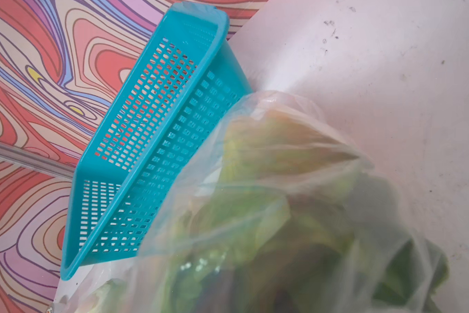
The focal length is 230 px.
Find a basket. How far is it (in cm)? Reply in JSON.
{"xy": [117, 215], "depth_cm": 27.6}
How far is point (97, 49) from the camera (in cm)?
48.6
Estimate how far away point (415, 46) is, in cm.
20.3
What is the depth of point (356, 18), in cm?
25.9
